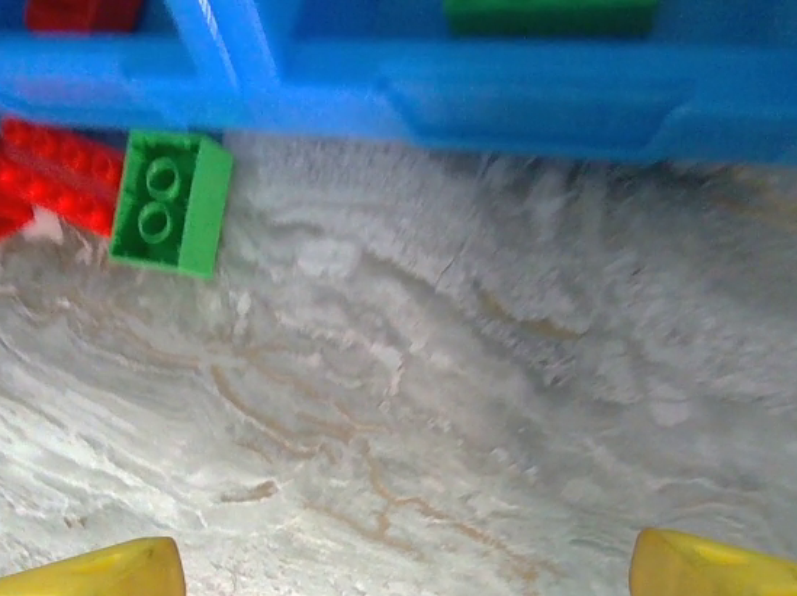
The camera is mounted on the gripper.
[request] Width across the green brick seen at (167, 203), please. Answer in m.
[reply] 0.037 m
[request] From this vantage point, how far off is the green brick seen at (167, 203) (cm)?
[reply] 20.4 cm
